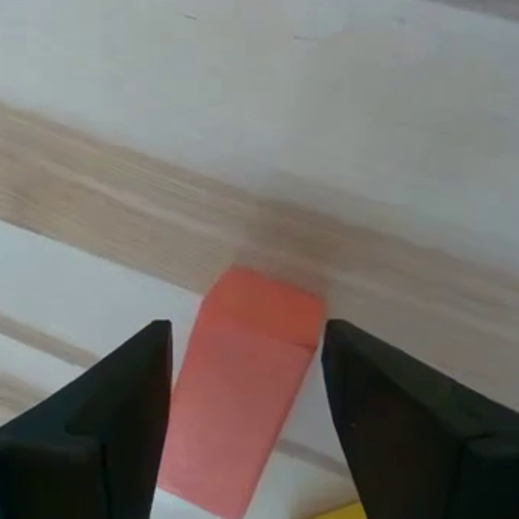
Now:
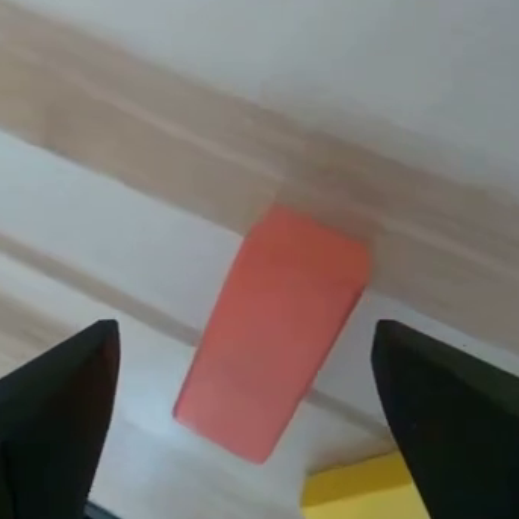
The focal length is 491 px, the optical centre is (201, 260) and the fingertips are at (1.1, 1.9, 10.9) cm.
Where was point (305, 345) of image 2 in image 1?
[270, 399]
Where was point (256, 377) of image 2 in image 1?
[224, 436]
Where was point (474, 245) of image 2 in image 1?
[421, 293]
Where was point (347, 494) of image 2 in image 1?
out of view
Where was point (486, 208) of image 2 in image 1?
[428, 259]
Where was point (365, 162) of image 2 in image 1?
[313, 223]
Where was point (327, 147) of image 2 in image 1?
[278, 212]
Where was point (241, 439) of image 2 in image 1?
[216, 498]
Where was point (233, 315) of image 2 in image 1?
[197, 377]
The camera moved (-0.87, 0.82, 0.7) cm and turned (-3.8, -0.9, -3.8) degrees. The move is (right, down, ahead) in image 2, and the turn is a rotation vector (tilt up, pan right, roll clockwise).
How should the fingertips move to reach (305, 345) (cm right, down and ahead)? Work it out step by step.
In image 1: (270, 399)
Lens distortion: small
Corrected for the turn = (270, 399) rotated by (3.8, 0.9, 3.8) degrees = (268, 369)
Shift in x = 268 - 305 = -37 px
Pixels from centre = 268 - 201 = 67 px
Depth = (focal length · move right - pixels from centre · move ahead) / shift = (491 · (-0.87) - 67 · 0.7) / (-37) = (-427.17 - 46.9) / (-37) = -474.07 / (-37) = 12.8 cm
Right of the camera = (x - centre x) · depth / focal length = (305 - 201) · 12.8 / 491 = 2.7 cm
Down from the camera = (y - centre y) · depth / focal length = (345 - 260) · 12.8 / 491 = 2.2 cm
Offset = (right, down, depth) - fingertips = (2.7, 2.2, 12.8) - (1.1, 1.9, 10.9) = (1.6, 0.3, 1.9) cm
Between the fingers? no
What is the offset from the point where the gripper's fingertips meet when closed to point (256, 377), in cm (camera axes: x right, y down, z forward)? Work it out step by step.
In image 1: (224, 436)
Lens distortion: small
Corrected for the turn = (224, 436) rotated by (3.8, 0.9, 3.8) degrees = (221, 402)
Shift in x = 221 - 256 = -35 px
Pixels from centre = 221 - 201 = 20 px
Depth = (focal length · move right - pixels from centre · move ahead) / shift = (491 · (-0.87) - 20 · 0.7) / (-35) = (-427.17 - 14) / (-35) = -441.17 / (-35) = 12.6 cm
Right of the camera = (x - centre x) · depth / focal length = (256 - 201) · 12.6 / 491 = 1.4 cm
Down from the camera = (y - centre y) · depth / focal length = (377 - 260) · 12.6 / 491 = 3.0 cm
Offset = (right, down, depth) - fingertips = (1.4, 3.0, 12.6) - (1.1, 1.9, 10.9) = (0.3, 1.1, 1.7) cm
Between the fingers? maybe
